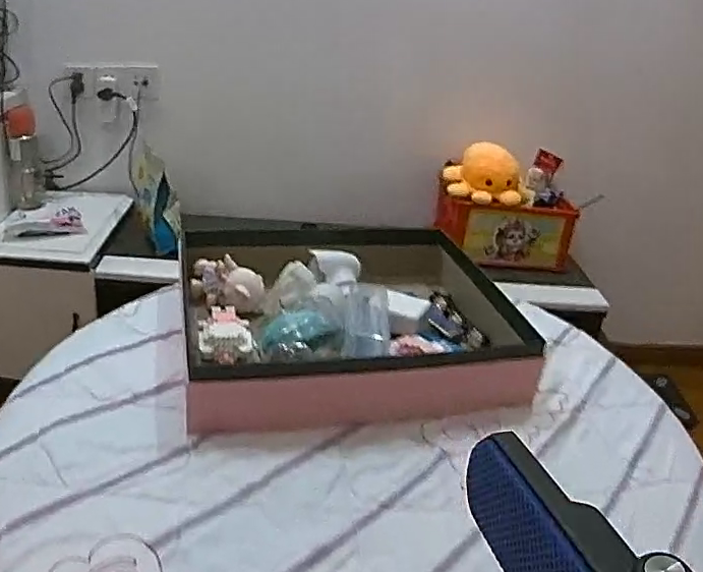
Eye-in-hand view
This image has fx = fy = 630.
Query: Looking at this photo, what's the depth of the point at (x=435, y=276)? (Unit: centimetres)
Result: Depth: 68.3 centimetres.
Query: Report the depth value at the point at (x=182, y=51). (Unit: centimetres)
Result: 142.2 centimetres.
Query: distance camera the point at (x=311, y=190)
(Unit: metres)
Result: Depth: 1.613 metres.
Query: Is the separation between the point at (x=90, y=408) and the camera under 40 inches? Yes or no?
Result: Yes.
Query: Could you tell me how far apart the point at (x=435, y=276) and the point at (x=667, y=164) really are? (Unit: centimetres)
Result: My estimate is 134.0 centimetres.
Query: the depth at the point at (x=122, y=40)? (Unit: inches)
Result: About 54.8 inches from the camera.
